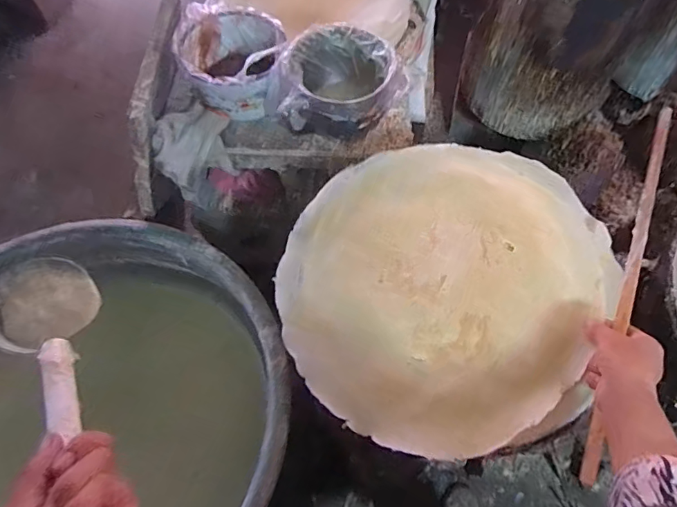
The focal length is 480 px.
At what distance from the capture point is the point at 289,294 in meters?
0.563

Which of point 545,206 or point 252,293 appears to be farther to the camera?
point 252,293

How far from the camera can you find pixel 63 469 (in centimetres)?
34.5

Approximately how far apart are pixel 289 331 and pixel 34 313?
9.10 inches

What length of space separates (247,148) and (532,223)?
1.388 feet

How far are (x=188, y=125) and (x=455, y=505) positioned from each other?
1.046 meters

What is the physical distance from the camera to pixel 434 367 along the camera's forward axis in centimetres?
51.5

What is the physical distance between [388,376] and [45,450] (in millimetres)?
298

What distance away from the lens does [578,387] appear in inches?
19.41

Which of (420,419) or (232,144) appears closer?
(420,419)

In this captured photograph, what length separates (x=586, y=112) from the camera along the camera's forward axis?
111.5cm

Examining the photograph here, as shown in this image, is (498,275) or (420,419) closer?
(420,419)

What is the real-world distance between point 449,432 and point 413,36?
795mm

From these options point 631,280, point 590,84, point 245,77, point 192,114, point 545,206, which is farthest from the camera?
point 590,84

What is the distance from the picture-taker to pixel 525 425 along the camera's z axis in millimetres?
470

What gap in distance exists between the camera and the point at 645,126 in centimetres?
127.9

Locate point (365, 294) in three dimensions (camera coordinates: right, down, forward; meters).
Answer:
(0.033, 0.047, 0.546)

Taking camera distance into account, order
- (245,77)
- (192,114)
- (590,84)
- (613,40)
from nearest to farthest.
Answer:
(245,77) < (192,114) < (613,40) < (590,84)

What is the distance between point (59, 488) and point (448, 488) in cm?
106.9

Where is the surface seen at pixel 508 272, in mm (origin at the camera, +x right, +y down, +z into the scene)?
(202, 23, 546)

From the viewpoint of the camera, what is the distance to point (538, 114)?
111.3cm

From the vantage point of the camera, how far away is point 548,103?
1.078 meters

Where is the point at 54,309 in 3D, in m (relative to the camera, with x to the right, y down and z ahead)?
(-0.255, 0.050, 0.474)
